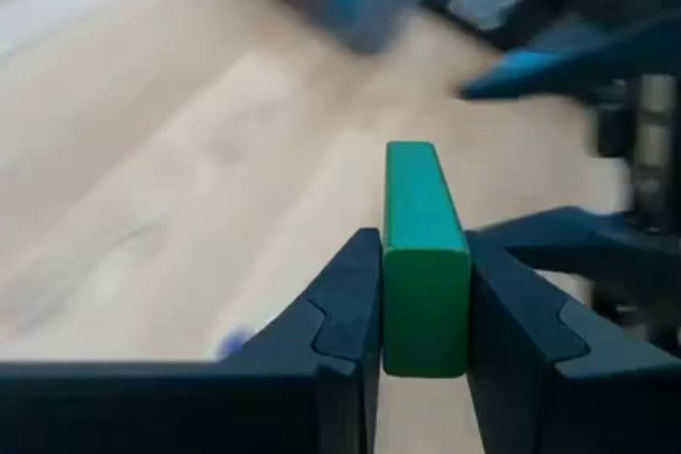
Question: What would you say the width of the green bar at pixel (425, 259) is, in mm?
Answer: I'd say 14 mm.

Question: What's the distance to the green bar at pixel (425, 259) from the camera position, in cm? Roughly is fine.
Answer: Looks like 8 cm.

